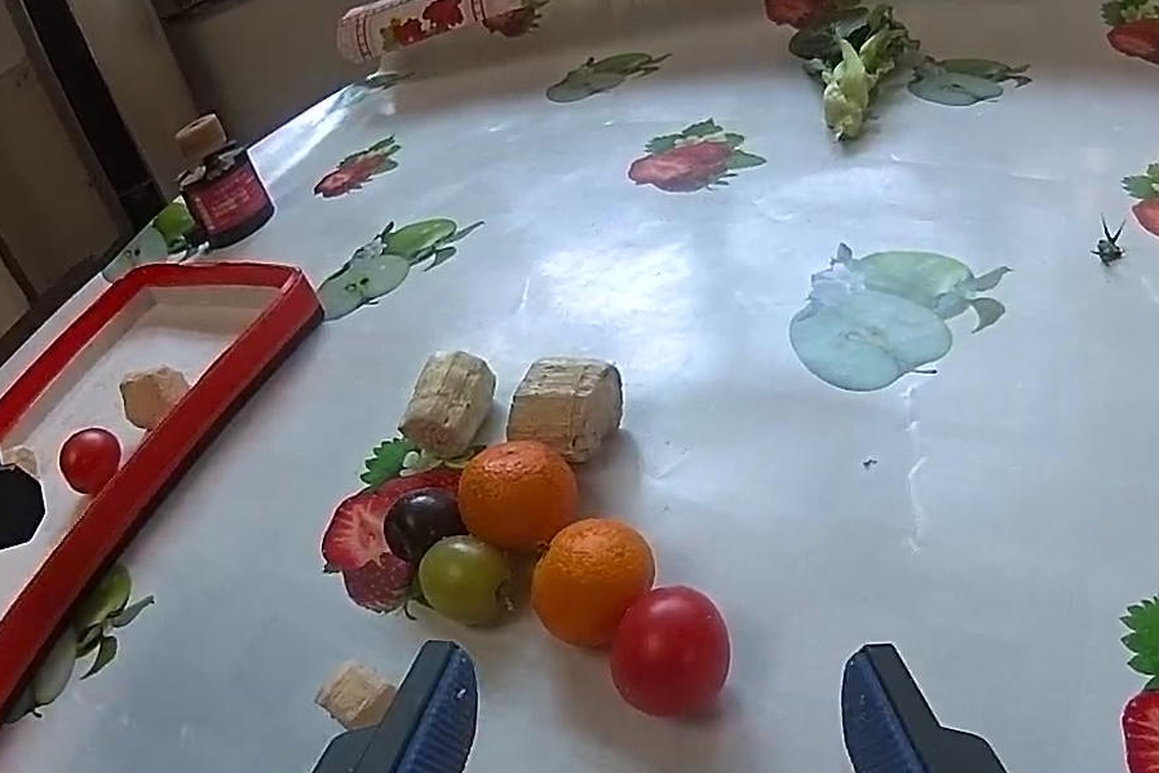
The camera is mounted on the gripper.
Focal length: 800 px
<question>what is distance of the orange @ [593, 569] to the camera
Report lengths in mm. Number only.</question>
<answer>206</answer>
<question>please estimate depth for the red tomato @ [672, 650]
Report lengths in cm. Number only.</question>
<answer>18.6</answer>
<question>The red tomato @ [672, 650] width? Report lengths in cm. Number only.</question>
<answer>3.0</answer>
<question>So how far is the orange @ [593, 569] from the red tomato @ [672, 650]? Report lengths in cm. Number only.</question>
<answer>3.3</answer>
